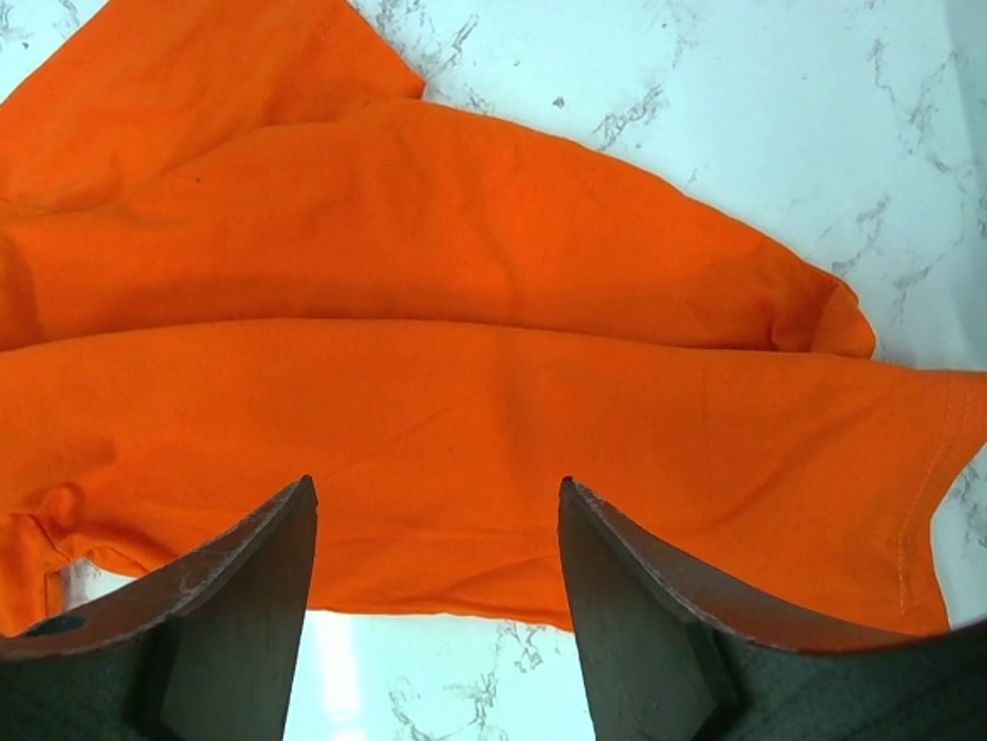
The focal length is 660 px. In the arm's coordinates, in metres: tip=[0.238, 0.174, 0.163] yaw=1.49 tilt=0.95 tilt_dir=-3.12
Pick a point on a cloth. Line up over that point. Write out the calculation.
Cloth: at (220, 269)
Going straight down, the gripper lands at: (481, 478)
Gap right in the image ≈ -0.118 m
Gap up in the image ≈ 0.096 m
Image right, in the arm's axes = (cos(yaw), sin(yaw)) = (cos(1.49), sin(1.49)) = (0.081, 0.997)
Image up, in the arm's axes = (-sin(yaw), cos(yaw)) = (-0.997, 0.081)
Move = gap right × image right + gap up × image up = -0.118 × (0.081, 0.997) + 0.096 × (-0.997, 0.081) = (-0.105, -0.110) m
Goal = tip + move = (0.238, 0.174) + (-0.105, -0.110) = (0.133, 0.064) m
Length of the move = √((-0.105)² + (-0.110)²) = 0.152 m
Lined up already (within 0.02 m)? 0.152 ≥ 0.02, so no
